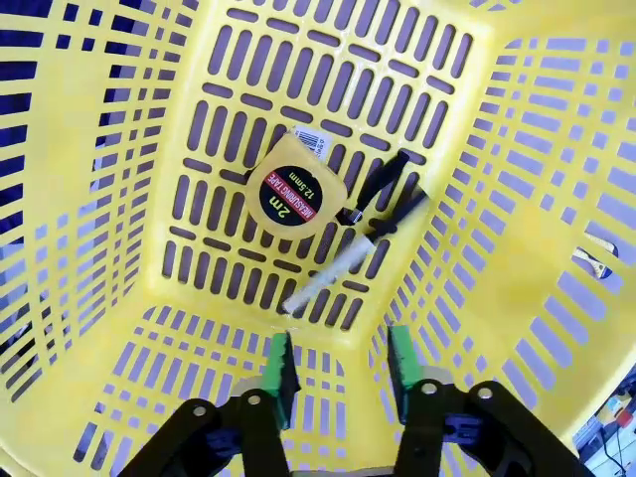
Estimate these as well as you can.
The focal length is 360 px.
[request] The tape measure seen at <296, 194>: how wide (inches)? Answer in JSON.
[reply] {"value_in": 2.2}
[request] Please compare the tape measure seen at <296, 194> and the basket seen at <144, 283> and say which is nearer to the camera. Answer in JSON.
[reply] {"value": "tape measure"}
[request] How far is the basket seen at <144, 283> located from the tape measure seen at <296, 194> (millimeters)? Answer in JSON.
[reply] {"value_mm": 146}
